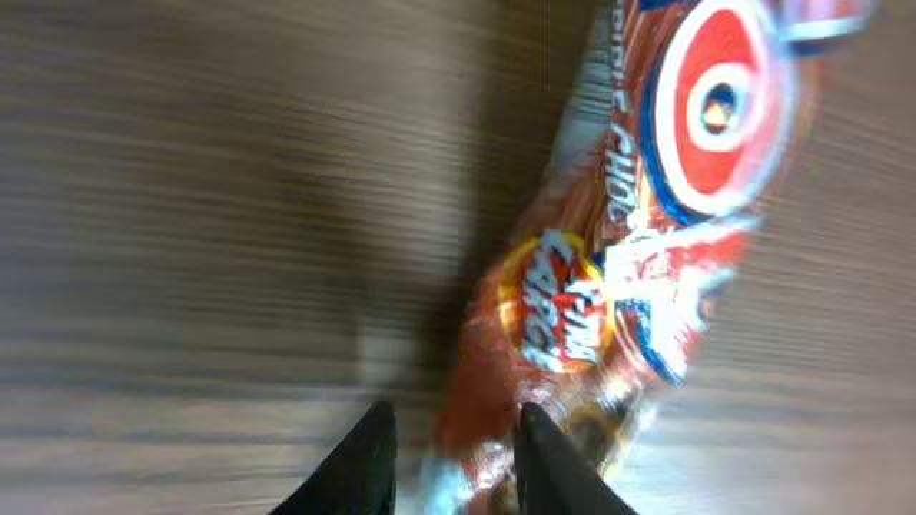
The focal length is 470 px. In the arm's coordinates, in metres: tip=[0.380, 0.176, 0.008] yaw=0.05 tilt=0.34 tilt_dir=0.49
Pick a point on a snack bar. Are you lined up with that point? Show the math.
Snack bar: at (629, 272)
Where the gripper would land: (430, 379)
Gap right in the image ~ 0.041 m
Gap up in the image ~ 0.028 m
Image right, in the arm's axes = (cos(yaw), sin(yaw)) = (cos(0.05), sin(0.05)) = (0.999, 0.050)
Image up, in the arm's axes = (-sin(yaw), cos(yaw)) = (-0.050, 0.999)
Move = gap right * image right + gap up * image up = 0.041 * (0.999, 0.050) + 0.028 * (-0.050, 0.999) = (0.040, 0.030) m
New position = tip + move = (0.380, 0.176) + (0.040, 0.030) = (0.420, 0.206) m
Distance to move = sqrt(0.040**2 + 0.030**2) = 0.050 m
Lined up (within 0.02 m)? 0.050 >= 0.02, so no
